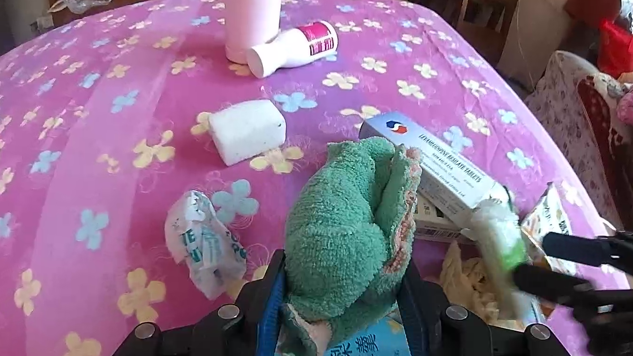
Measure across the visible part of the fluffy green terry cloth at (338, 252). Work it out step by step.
Actual span ≈ 4.8 cm
Endpoints: (284, 246), (409, 261)
Apparent span = √((409 - 284)² + (261 - 246)²) = 126 px
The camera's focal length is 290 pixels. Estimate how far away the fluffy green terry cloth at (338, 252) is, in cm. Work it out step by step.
Distance from the camera = focal length · actual span / apparent span = 290 · 4.8 / 126 = 11.0 cm
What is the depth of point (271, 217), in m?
0.21
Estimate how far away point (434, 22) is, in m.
0.57
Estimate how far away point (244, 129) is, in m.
0.22
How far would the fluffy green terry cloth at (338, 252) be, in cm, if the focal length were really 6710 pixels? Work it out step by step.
Distance from the camera = focal length · actual span / apparent span = 6710 · 4.8 / 126 = 255.6 cm
